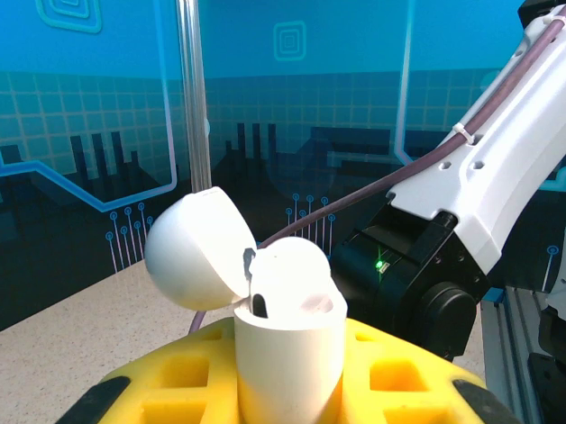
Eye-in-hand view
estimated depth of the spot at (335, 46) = 709 millimeters
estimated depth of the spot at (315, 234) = 851 millimeters
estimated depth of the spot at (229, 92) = 850 millimeters
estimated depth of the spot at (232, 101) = 854 millimeters
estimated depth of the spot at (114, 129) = 718 millimeters
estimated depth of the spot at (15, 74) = 551 millimeters
